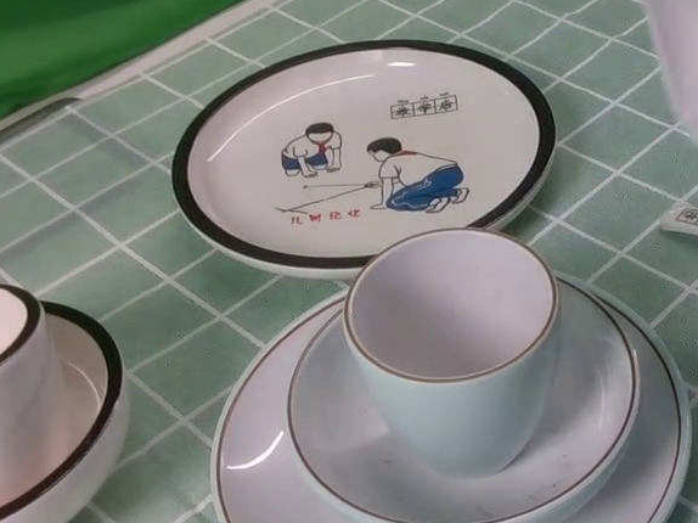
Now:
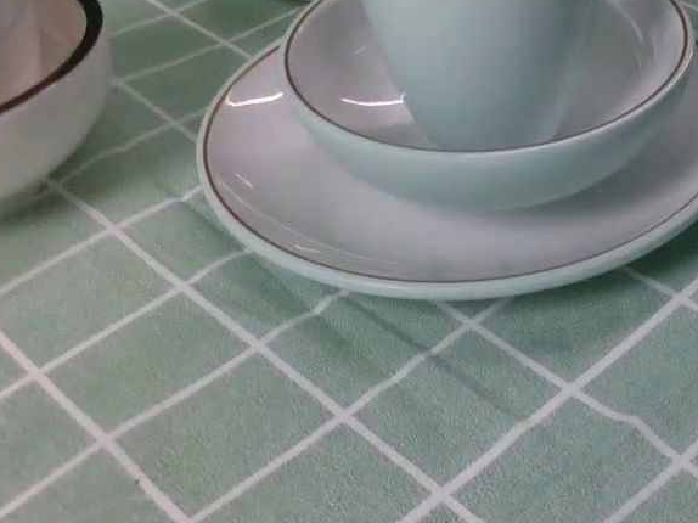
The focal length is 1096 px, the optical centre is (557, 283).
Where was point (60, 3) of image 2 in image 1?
[76, 337]
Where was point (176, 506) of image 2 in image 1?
out of view
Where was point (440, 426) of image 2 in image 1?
out of view
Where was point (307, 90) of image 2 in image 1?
[309, 440]
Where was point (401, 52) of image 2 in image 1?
[392, 416]
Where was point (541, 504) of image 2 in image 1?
out of view
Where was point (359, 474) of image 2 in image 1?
out of view
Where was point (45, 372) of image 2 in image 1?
out of view
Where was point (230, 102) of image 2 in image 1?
[236, 418]
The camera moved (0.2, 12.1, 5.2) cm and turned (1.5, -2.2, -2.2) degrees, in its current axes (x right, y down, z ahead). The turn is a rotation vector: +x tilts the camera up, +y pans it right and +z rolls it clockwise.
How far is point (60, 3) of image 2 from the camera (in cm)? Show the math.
In image 1: (76, 337)
Lens distortion: small
Corrected for the turn = (76, 337) rotated by (-1.5, 2.2, 2.2) degrees = (123, 347)
Parallax in y = 347 − 3 = 344 px
Pixels from centre = 347 − 283 = 64 px
Depth = (focal length × move down − pixels from centre × move ahead) ÷ parallax = (1096 × 12.1 − 64 × 5.2) ÷ 344 = (13261.6 − 332.8) ÷ 344 = 12928.8 ÷ 344 = 37.6 cm
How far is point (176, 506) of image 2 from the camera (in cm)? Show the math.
In image 1: out of view, so can't triangulate
Depth by eye ≈ 27.4 cm
